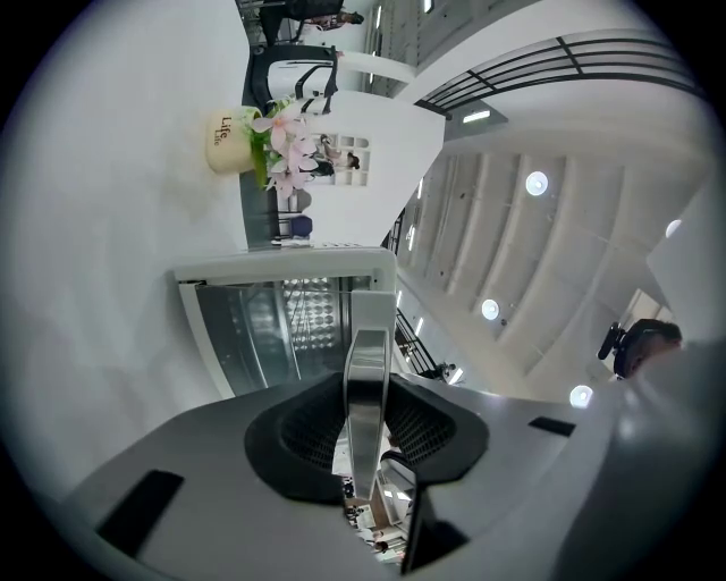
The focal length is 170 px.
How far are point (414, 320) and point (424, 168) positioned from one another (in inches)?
233.55

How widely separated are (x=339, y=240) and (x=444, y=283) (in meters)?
4.825

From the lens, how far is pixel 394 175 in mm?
3182

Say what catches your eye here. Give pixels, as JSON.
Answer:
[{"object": "silver handle bar", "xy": [366, 373]}]

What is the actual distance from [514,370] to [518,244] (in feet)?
11.620

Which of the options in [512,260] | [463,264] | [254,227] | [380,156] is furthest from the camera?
[463,264]

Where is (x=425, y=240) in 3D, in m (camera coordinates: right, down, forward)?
(2.807, -2.256, 7.438)

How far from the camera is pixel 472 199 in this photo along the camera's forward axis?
4.912 metres

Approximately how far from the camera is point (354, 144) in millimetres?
2649

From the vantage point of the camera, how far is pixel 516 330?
386.1 cm

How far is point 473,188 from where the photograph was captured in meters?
4.806

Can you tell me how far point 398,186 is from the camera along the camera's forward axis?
3.349 meters

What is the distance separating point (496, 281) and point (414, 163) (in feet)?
13.711

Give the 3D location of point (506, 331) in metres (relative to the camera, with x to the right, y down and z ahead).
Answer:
(4.149, 1.255, 4.098)

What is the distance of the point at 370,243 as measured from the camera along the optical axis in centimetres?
394.6

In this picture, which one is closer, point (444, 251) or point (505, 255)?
point (505, 255)

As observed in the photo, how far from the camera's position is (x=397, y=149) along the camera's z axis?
2886mm
